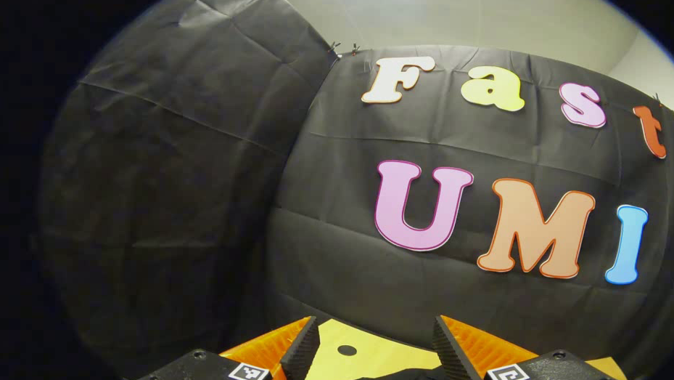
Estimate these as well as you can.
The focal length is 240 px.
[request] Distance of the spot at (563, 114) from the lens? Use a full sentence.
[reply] In this image, the depth of the spot at (563, 114) is roughly 39.9 centimeters.
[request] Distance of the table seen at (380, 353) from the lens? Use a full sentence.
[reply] In this image, the depth of the table seen at (380, 353) is roughly 44.7 centimeters.
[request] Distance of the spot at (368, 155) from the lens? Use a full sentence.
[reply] In this image, the depth of the spot at (368, 155) is roughly 76.4 centimeters.
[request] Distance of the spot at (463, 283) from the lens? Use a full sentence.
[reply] In this image, the depth of the spot at (463, 283) is roughly 46.7 centimeters.
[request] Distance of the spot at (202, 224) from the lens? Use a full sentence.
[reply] In this image, the depth of the spot at (202, 224) is roughly 60.3 centimeters.
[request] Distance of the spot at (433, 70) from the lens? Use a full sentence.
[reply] In this image, the depth of the spot at (433, 70) is roughly 72.5 centimeters.
